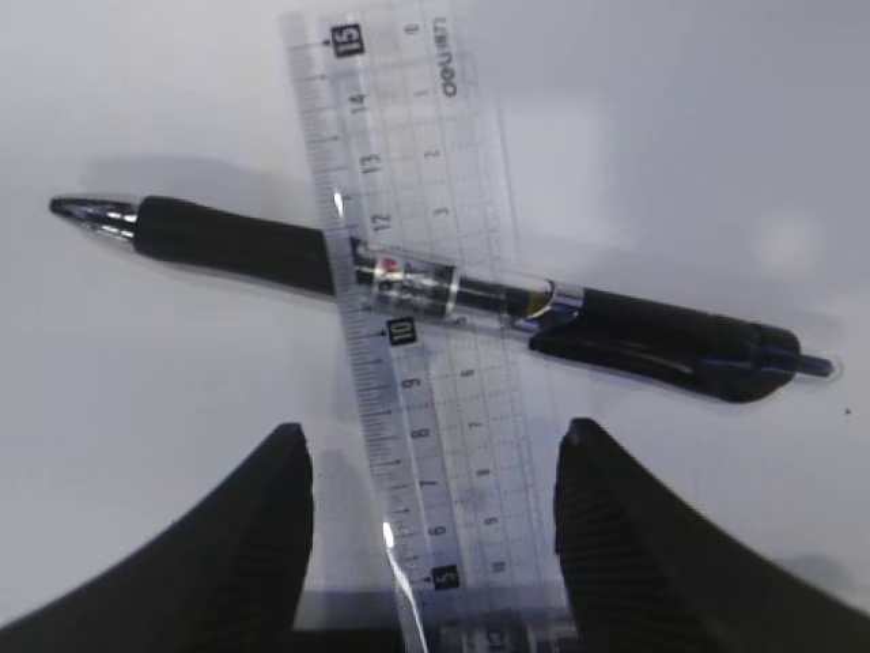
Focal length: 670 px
In the photo, the black pen located at (245, 244) is found to the left of the gripper.
The black pen located at (245, 244) has a depth from the camera of 5 in.
